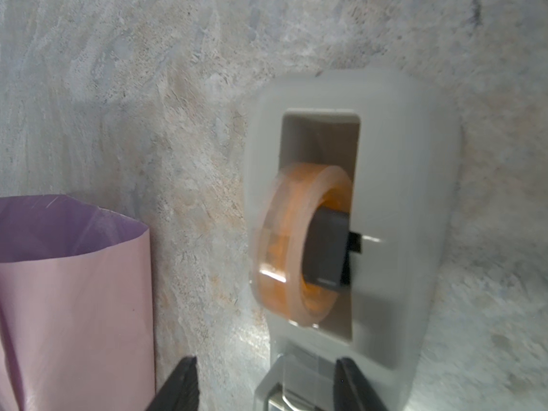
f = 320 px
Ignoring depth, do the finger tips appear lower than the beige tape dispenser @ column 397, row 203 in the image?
Yes.
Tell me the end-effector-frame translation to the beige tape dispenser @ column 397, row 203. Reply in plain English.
Should be 1.3 inches right, 2.0 inches up and 0.2 inches forward.
